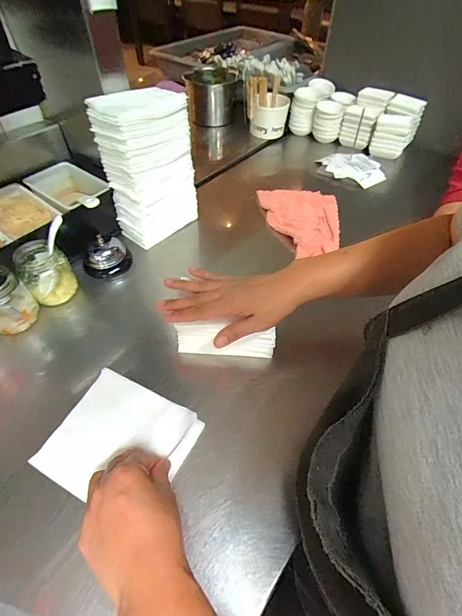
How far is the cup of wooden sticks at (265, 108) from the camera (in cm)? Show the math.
Edges: (265, 76), (265, 141)
True size: about 17.2 cm
Size in the image = 141 - 76 = 65 px
Focal length: about 330 px
Distance from the camera = focal length * true size / size in the image = 330 * 17.2 / 65 = 87.3 cm
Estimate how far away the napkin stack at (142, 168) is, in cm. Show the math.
Edges: (118, 92), (149, 249)
True size: about 27.3 cm
Size in the image = sqrt((149 - 118)^2 + (249 - 92)^2) = 160 px
Distance from the camera = focal length * true size / size in the image = 330 * 27.3 / 160 = 56.3 cm
